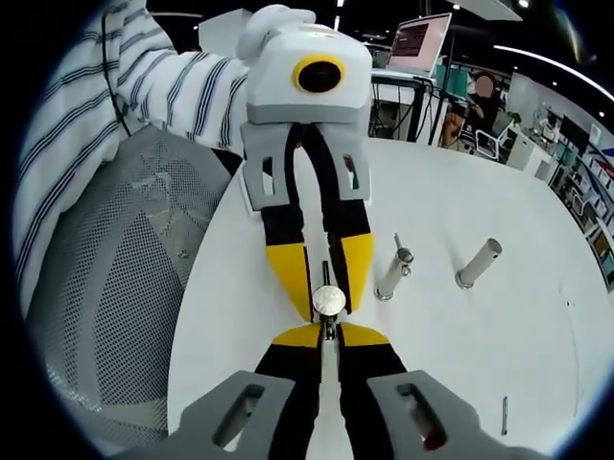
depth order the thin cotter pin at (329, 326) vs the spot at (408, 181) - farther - The spot at (408, 181)
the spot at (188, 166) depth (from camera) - 0.247 meters
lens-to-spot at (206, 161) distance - 0.280 meters
